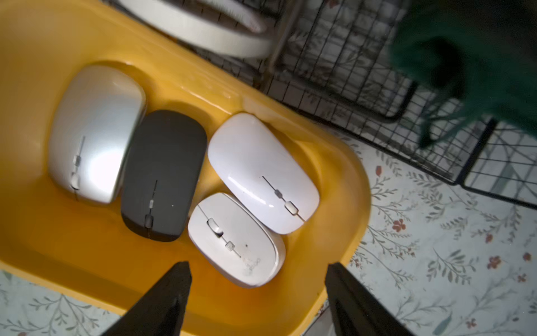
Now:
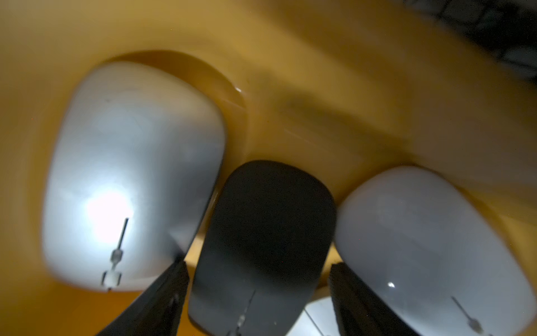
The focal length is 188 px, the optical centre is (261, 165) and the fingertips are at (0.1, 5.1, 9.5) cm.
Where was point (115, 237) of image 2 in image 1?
[78, 149]
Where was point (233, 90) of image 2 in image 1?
[149, 78]
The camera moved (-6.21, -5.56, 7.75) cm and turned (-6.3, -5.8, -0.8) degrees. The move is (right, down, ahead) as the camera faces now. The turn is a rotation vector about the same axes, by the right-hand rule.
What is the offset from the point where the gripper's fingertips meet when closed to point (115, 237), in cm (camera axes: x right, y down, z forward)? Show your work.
In image 1: (78, 149)
Lens distortion: small
With the camera's turn undone = (78, 149) rotated by (6.3, 5.8, 0.8) degrees = (110, 128)
Parallax in y = 128 - 237 = -109 px
Pixels from centre = 128 - 165 = -37 px
Depth = (focal length * move down - pixels from centre * move ahead) / parallax = (188 * (-5.56) - (-37) * 7.75) / (-109) = (-1045.28 - (-286.75)) / (-109) = -758.53 / (-109) = 7.0 cm
Right of the camera ~ -5.4 cm
Down from the camera ~ 2.5 cm
Offset = (right, down, depth) - fingertips = (-5.4, 2.5, 7.0) - (0.1, 5.1, 9.5) = (-5.5, -2.6, -2.5) cm
Would closing now pinch that exact spot? no
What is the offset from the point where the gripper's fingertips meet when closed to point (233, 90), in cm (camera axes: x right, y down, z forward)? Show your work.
In image 1: (149, 78)
Lens distortion: small
With the camera's turn undone = (149, 78) rotated by (6.3, 5.8, 0.8) degrees = (169, 56)
Parallax in x = 169 - 233 = -64 px
Pixels from centre = 169 - 261 = -92 px
Depth = (focal length * move right - pixels from centre * move ahead) / parallax = (188 * (-6.21) - (-92) * 7.75) / (-64) = (-1167.48 - (-713)) / (-64) = -454.48 / (-64) = 7.1 cm
Right of the camera ~ -1.1 cm
Down from the camera ~ -2.6 cm
Offset = (right, down, depth) - fingertips = (-1.1, -2.6, 7.1) - (0.1, 5.1, 9.5) = (-1.2, -7.7, -2.4) cm
Would closing now pinch that exact spot? no
